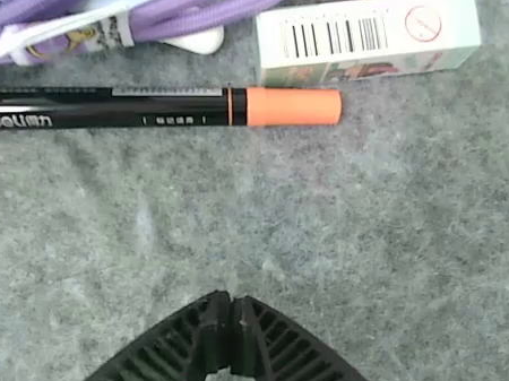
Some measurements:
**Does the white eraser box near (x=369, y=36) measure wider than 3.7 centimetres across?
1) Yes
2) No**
2

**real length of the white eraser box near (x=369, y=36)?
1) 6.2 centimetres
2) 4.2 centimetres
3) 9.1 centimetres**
1

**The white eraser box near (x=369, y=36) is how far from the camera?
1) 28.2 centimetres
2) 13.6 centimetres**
2

